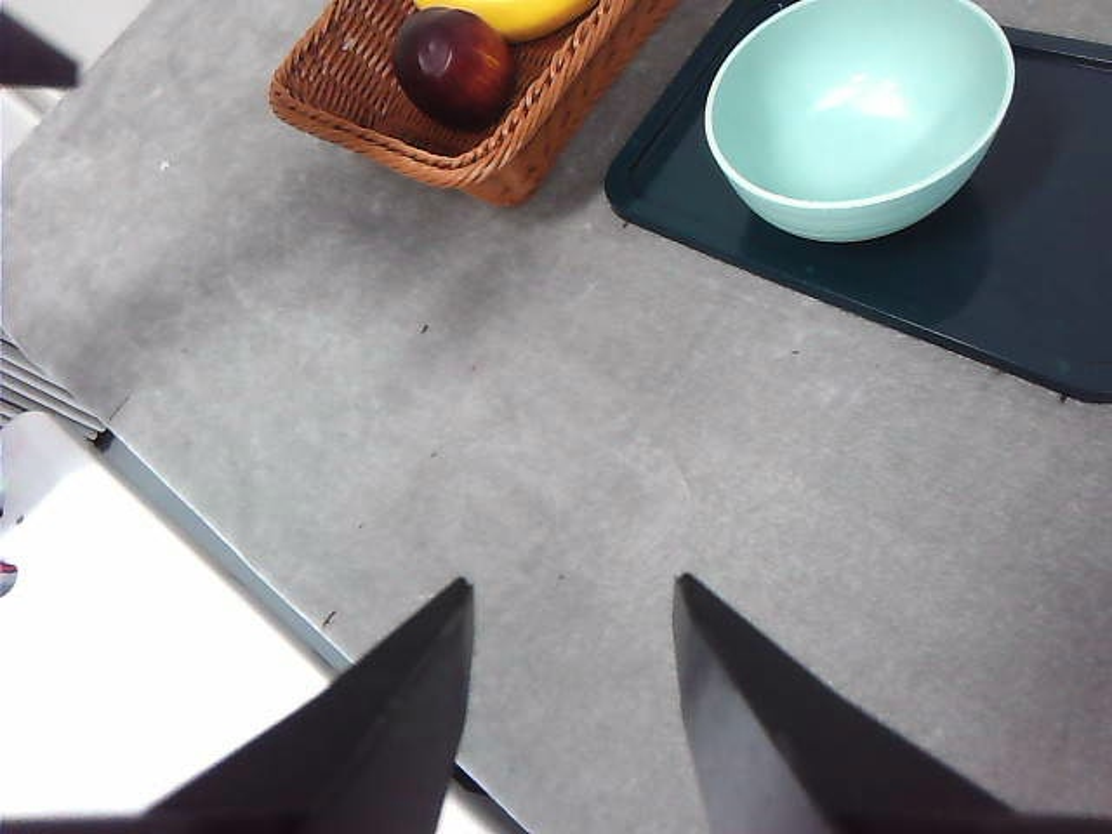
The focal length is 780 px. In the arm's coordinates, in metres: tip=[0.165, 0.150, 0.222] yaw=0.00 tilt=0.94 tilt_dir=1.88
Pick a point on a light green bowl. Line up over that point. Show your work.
Light green bowl: pixel (855, 112)
Where the gripper would land: (778, 749)
Offset right in the image ≈ 0.073 m
Offset up in the image ≈ 0.281 m
Image right, in the arm's axes = (cos(yaw), sin(yaw)) = (cos(0.00), sin(0.00)) = (1.000, 0.000)
Image up, in the arm's axes = (-sin(yaw), cos(yaw)) = (0.000, 1.000)
Move = offset right * image right + offset up * image up = 0.073 * (1.000, 0.000) + 0.281 * (0.000, 1.000) = (0.073, 0.281) m
New position = tip + move = (0.165, 0.150) + (0.073, 0.281) = (0.238, 0.431) m
Length of the move = sqrt(0.073^2 + 0.281^2) = 0.290 m
Lined up already (within 0.02 m)? 0.290 >= 0.02, so no
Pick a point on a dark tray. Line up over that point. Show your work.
Dark tray: pixel (1001, 278)
Where the gripper would land: (778, 749)
Offset right in the image ≈ 0.114 m
Offset up in the image ≈ 0.178 m
Image right, in the arm's axes = (cos(yaw), sin(yaw)) = (cos(0.00), sin(0.00)) = (1.000, 0.000)
Image up, in the arm's axes = (-sin(yaw), cos(yaw)) = (0.000, 1.000)
Move = offset right * image right + offset up * image up = 0.114 * (1.000, 0.000) + 0.178 * (0.000, 1.000) = (0.114, 0.178) m
New position = tip + move = (0.165, 0.150) + (0.114, 0.178) = (0.279, 0.328) m
Length of the move = sqrt(0.114^2 + 0.178^2) = 0.211 m
Lined up already (within 0.02 m)? 0.211 >= 0.02, so no
